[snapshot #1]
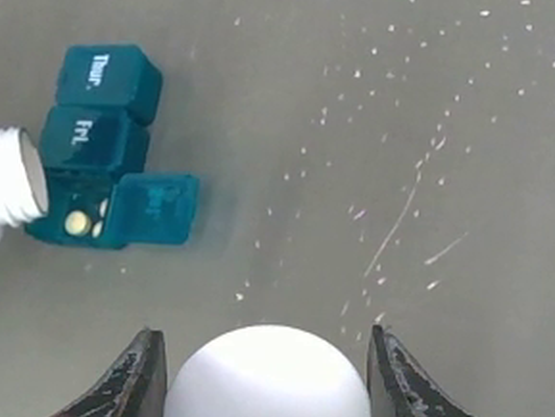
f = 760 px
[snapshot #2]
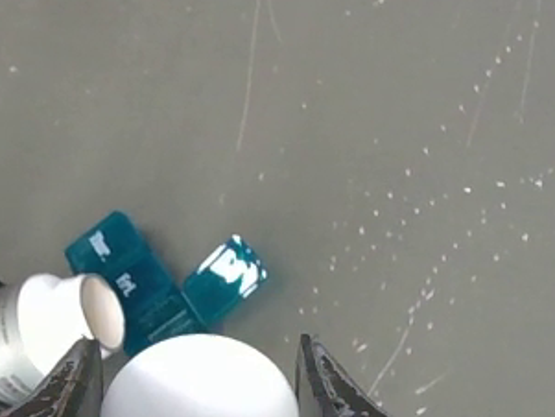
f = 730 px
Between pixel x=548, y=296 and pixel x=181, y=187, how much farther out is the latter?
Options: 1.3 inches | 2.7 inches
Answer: 2.7 inches
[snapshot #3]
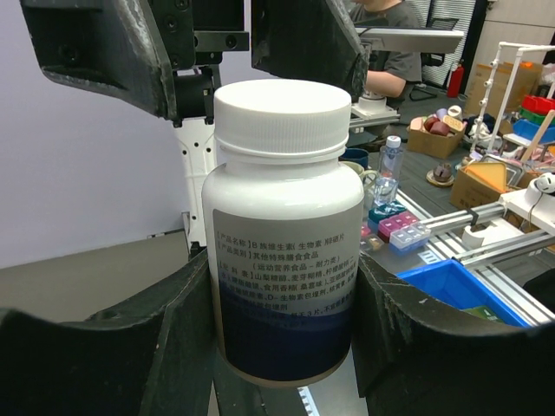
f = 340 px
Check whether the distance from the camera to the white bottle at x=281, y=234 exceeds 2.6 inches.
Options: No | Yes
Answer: Yes
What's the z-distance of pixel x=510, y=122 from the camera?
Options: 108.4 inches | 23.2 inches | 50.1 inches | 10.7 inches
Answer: 108.4 inches
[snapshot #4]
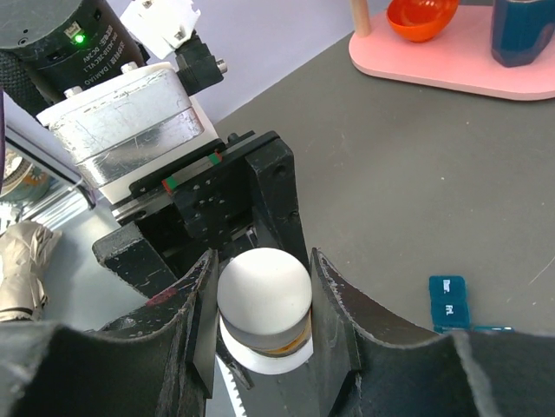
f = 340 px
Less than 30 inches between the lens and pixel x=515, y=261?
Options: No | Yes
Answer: Yes
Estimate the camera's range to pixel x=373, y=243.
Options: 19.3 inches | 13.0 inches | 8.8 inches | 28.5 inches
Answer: 19.3 inches
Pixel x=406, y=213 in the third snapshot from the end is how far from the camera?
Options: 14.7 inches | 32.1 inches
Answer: 14.7 inches
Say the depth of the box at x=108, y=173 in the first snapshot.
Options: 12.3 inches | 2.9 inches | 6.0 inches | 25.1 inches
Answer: 12.3 inches
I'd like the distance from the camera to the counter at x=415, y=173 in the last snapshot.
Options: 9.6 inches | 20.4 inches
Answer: 20.4 inches
